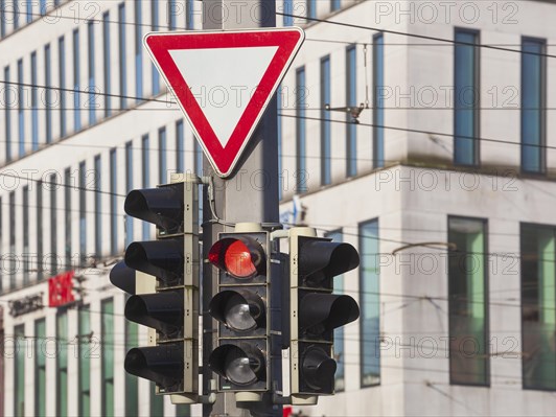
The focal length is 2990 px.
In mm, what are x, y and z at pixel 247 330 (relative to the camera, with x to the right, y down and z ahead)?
(-161, 640, 15639)

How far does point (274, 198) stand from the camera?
657 inches

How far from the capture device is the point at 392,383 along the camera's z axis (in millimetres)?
73145

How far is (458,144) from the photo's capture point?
7386 cm

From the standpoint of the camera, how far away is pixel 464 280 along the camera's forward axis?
74108 millimetres

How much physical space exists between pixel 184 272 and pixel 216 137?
965 mm

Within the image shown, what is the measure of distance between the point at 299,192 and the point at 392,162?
6617 millimetres

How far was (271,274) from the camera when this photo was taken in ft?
52.1

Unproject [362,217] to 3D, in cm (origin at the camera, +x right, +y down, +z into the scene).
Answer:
(211, 24, 7496)

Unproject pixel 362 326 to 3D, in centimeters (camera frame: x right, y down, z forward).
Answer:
(212, 298, 7531)

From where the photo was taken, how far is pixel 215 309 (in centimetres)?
1555

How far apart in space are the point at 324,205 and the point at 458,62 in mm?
5927

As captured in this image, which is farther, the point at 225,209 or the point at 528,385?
the point at 528,385

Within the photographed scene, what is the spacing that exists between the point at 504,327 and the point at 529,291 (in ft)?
4.98

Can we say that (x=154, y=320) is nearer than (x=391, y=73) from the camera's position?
Yes

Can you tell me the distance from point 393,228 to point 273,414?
57227mm

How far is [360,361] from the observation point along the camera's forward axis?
2955 inches

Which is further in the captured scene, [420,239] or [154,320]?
[420,239]

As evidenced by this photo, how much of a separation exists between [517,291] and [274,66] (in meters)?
58.9

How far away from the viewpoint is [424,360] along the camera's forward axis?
239 ft

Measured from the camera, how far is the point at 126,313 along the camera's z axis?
1607 centimetres
